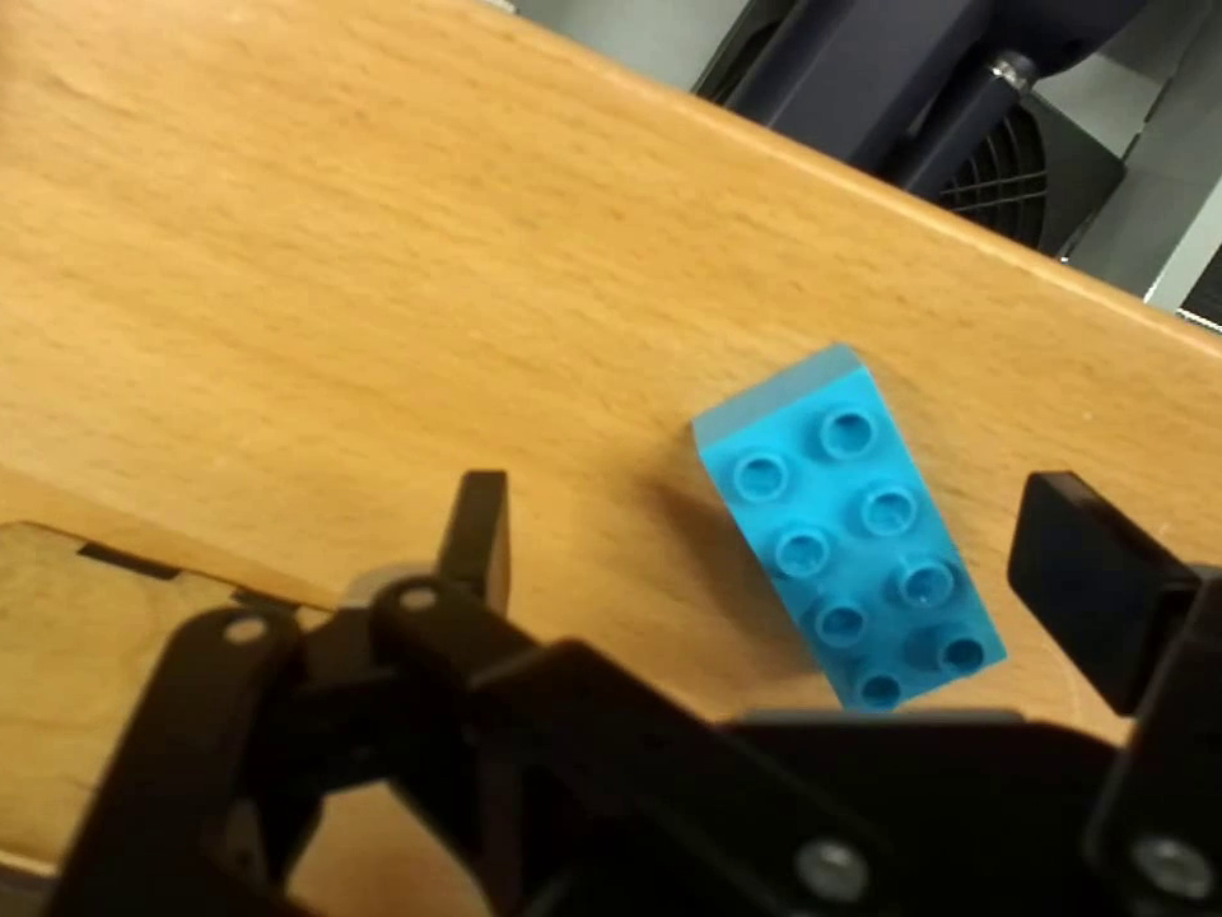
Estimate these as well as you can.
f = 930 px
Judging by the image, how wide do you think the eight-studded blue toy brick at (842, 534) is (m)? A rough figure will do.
Around 0.03 m, I'd say.

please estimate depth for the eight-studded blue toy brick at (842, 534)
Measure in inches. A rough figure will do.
It's roughly 6 in from the lens.

